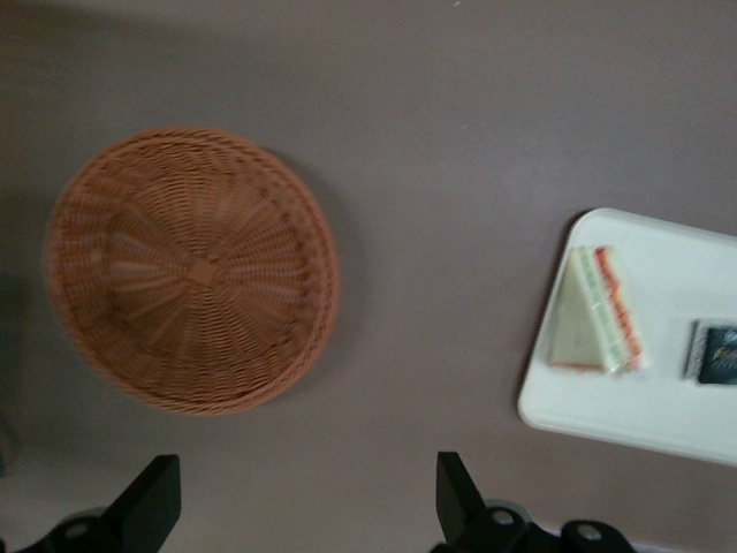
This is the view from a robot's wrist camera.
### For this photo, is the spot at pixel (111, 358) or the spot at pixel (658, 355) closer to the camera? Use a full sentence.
In the depth comparison of the spot at pixel (111, 358) and the spot at pixel (658, 355), the closer one is the spot at pixel (111, 358).

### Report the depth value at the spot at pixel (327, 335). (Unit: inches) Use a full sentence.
The distance between the camera and the spot at pixel (327, 335) comes out to 17.8 inches.

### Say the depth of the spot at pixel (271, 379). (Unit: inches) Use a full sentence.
The spot at pixel (271, 379) is at a depth of 17.9 inches.

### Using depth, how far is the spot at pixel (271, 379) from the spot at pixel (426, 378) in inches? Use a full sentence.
Taking depth into account, the spot at pixel (271, 379) and the spot at pixel (426, 378) are 6.9 inches apart.

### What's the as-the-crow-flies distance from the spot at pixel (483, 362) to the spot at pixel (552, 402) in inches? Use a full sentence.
A string stretched from the spot at pixel (483, 362) to the spot at pixel (552, 402) would measure 3.8 inches.

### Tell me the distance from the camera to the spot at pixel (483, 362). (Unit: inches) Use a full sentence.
The estimated depth of the spot at pixel (483, 362) from the camera is 20.1 inches.

